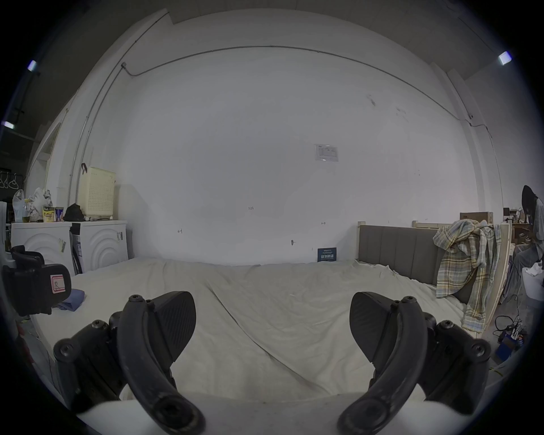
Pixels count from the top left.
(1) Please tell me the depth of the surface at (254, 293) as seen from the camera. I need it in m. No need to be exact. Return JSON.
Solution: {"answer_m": 0.7}
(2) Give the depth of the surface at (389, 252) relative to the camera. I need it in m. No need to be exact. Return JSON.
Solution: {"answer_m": 0.8}
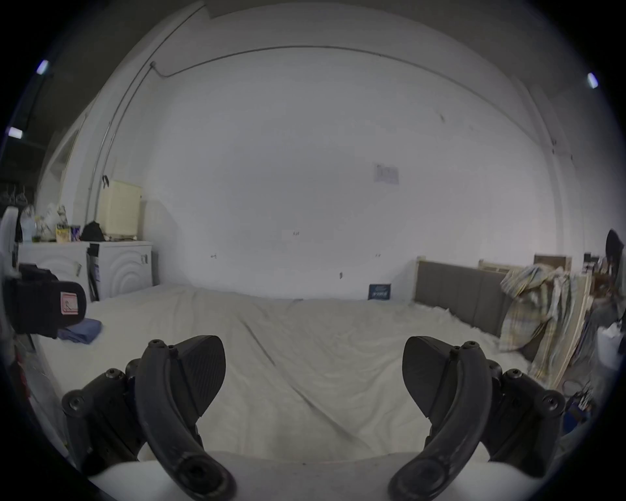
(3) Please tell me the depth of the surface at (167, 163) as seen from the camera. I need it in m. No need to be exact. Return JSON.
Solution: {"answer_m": 1.3}
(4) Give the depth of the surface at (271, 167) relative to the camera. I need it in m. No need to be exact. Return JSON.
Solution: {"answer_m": 1.3}
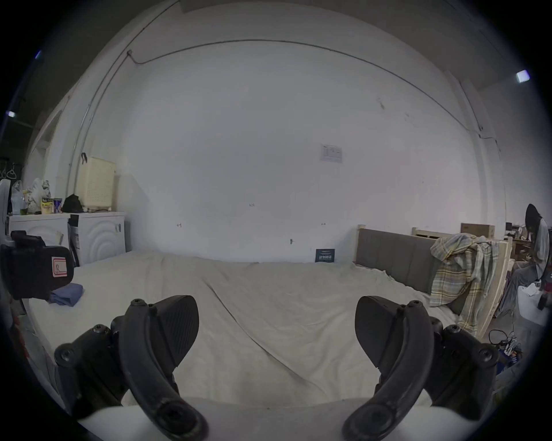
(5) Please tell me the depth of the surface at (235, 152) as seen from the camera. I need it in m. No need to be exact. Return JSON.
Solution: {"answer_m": 1.3}
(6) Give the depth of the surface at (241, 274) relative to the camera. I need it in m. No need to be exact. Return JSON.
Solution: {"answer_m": 1.0}
